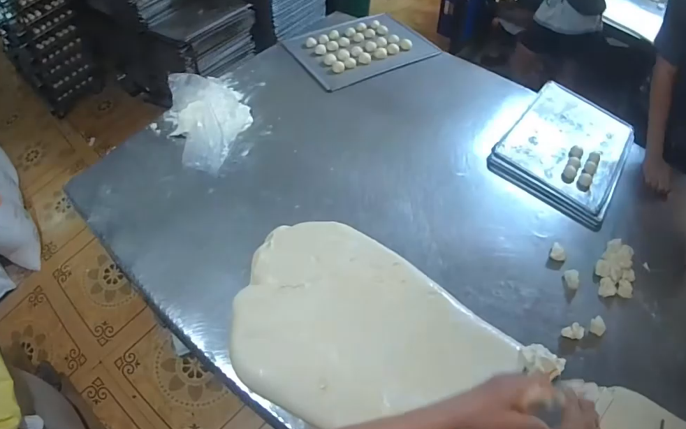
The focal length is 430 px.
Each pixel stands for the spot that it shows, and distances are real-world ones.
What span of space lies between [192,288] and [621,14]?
2.287 meters

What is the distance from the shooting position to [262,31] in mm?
2130

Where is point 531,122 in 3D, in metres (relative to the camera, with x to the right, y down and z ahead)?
(0.546, -0.254, 1.135)

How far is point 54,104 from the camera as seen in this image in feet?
8.267

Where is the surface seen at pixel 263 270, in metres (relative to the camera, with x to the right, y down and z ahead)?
(-0.156, 0.113, 0.839)

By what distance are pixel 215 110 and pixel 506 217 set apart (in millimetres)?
788

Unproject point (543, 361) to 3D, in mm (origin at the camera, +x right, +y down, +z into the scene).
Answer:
(353, 271, 675)

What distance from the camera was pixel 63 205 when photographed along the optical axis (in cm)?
194.6

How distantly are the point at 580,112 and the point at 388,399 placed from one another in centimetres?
105.2

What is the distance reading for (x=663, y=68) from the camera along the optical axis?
37.25 inches

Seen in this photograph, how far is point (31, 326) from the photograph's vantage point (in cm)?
152.1

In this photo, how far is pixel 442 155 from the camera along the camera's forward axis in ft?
3.514

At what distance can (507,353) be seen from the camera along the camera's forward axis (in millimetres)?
720

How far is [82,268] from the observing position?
5.868 ft

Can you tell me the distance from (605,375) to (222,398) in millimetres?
1280

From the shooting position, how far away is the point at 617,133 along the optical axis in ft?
3.735
